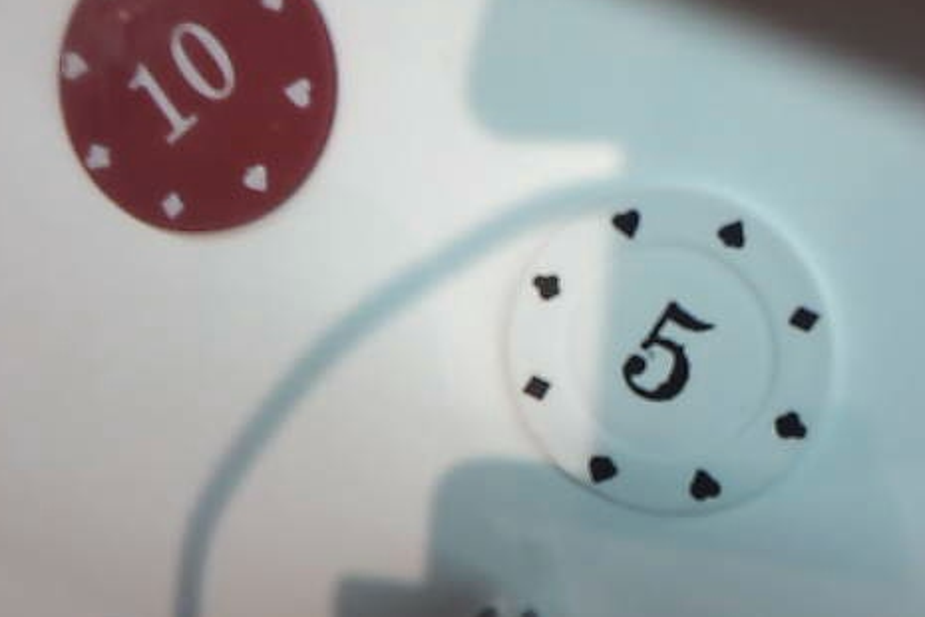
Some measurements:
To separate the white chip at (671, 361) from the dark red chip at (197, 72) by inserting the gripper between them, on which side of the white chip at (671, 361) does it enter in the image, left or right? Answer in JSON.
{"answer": "left"}

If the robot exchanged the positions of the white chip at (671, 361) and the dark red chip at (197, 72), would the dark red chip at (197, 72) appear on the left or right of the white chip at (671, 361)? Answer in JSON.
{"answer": "right"}

